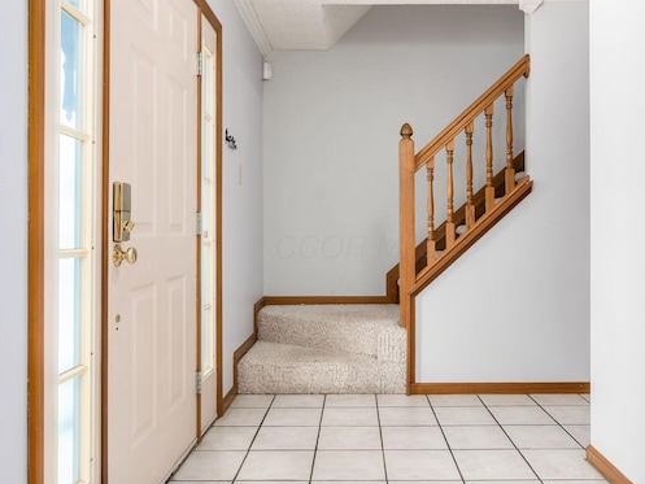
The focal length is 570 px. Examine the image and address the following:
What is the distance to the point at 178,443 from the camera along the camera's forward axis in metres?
2.44

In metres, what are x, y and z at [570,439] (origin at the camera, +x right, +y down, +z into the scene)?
(1.20, 0.95, 2.69)

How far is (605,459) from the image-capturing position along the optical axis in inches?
87.5

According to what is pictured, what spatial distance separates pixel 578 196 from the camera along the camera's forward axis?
3483 mm

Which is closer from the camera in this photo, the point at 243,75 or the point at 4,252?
the point at 4,252

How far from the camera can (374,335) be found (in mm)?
3639

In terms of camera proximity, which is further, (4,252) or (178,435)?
(178,435)

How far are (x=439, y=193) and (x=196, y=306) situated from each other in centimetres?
250

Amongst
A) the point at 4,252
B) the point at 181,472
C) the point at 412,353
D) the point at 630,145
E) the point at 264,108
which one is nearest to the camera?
the point at 4,252

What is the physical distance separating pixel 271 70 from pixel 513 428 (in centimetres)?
320

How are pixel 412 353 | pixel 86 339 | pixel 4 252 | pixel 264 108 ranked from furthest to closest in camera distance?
1. pixel 264 108
2. pixel 412 353
3. pixel 86 339
4. pixel 4 252

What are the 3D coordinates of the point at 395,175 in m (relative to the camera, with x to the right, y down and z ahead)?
(0.59, -0.53, 4.59)

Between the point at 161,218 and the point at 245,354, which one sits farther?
the point at 245,354

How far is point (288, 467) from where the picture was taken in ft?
7.95

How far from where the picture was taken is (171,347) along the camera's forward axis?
7.77 ft

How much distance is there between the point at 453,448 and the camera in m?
2.60

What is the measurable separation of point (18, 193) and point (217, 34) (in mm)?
1991

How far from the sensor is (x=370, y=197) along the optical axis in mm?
4604

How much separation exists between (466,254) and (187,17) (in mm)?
2038

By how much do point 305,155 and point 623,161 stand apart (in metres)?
2.89

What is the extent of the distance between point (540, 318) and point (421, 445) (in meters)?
1.29

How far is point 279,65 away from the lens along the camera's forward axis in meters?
4.62

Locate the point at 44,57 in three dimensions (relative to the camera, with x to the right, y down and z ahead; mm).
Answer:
(-646, -430, 1378)
